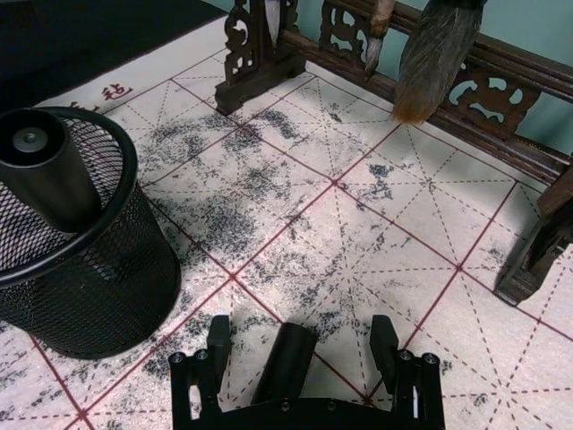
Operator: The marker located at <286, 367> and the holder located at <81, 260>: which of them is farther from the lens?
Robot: The marker is farther.
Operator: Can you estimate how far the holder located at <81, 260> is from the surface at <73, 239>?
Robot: approx 1.3 cm
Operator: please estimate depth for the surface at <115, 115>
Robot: It's roughly 30.5 cm from the lens.
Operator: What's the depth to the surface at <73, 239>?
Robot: Around 11.7 cm.
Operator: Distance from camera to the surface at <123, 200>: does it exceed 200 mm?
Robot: no
